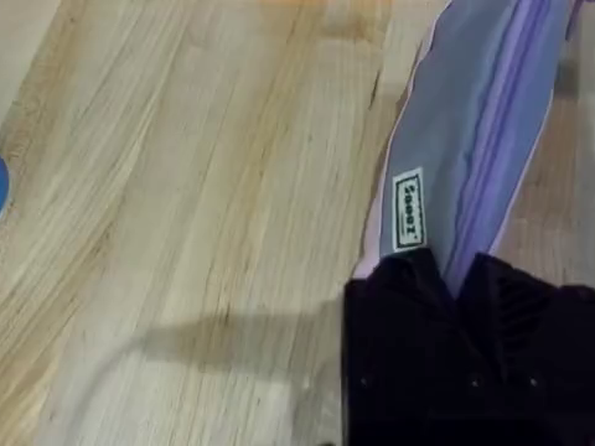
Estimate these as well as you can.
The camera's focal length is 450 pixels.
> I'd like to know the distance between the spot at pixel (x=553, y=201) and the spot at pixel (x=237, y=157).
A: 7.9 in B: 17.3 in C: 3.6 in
A: 7.9 in
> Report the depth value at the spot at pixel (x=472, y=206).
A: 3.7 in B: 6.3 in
B: 6.3 in
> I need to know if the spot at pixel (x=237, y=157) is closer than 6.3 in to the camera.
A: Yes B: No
B: No
